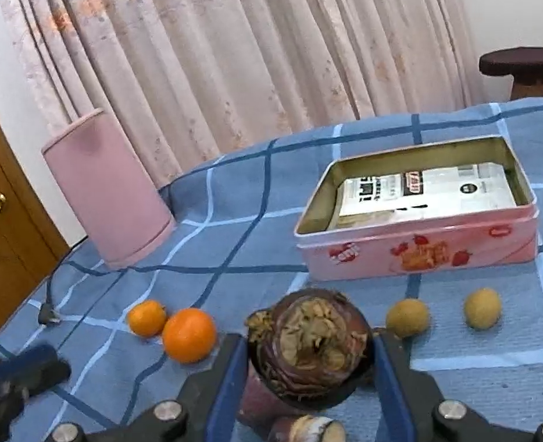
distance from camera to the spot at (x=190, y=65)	46.4 inches
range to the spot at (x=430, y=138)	15.0 inches
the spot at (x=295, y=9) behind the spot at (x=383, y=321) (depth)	40.8 inches
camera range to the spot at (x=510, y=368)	6.3 inches
